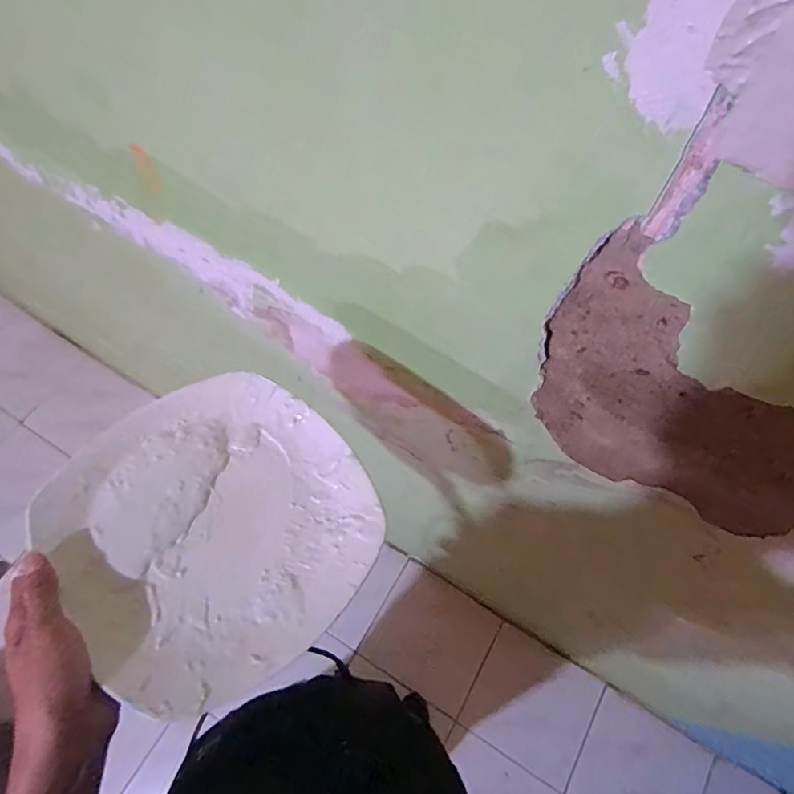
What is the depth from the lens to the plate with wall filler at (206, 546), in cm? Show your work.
Opposite edges: (74, 626), (347, 444)
Real size across the line of sight ≈ 25.5 cm
Size in the image = sqrt((347 - 74)^2 + (626 - 444)^2) = 328 px
Focal length ≈ 530 px
Distance from the camera = focal length * real size / size in the image = 530 * 25.5 / 328 = 41.2 cm
